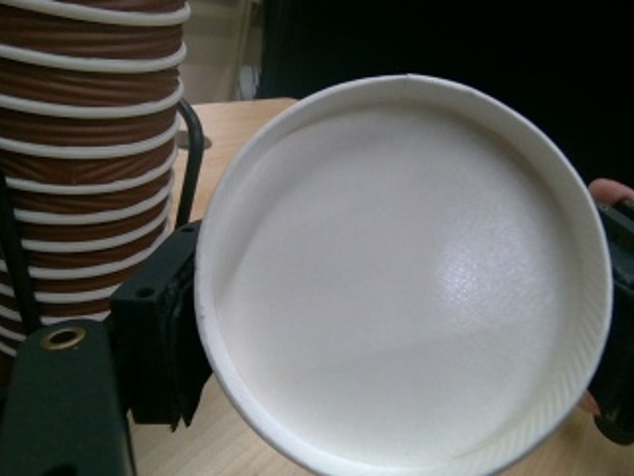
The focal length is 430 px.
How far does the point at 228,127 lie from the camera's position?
1.712 ft

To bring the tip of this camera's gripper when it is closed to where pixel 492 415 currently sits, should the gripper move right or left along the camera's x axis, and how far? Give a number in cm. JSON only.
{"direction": "right", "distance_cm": 1.7}

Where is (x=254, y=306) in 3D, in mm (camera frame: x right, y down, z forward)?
(-12, 13, 84)

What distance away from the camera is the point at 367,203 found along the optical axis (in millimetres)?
87

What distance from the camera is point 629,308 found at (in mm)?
75

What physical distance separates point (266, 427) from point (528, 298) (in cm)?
5.4

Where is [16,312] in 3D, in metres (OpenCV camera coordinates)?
(-0.129, 0.032, 0.189)

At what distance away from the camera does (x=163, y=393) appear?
77 mm

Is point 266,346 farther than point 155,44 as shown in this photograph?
No

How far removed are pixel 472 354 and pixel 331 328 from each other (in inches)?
1.07

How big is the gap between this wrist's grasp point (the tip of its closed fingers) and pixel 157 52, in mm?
112

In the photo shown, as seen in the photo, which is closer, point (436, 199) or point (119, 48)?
point (436, 199)

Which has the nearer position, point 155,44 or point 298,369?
point 298,369

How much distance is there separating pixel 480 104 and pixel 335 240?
38 millimetres

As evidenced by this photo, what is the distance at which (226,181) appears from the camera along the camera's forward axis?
77mm

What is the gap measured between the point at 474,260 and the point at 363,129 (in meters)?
0.03

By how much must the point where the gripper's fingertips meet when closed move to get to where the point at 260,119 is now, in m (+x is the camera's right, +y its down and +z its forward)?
(-0.088, -0.163, 0.456)

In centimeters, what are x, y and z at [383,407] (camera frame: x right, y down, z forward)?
(1.2, 3.1, 7.9)

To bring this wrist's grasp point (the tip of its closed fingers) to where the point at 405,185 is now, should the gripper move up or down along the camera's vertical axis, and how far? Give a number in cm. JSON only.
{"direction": "up", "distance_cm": 1.8}

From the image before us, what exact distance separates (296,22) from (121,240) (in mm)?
1443

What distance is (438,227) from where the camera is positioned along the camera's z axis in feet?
0.28

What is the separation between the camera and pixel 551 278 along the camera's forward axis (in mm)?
80

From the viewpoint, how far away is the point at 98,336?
0.07 m

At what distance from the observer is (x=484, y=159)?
3.35 inches

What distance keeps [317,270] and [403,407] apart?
0.099 feet
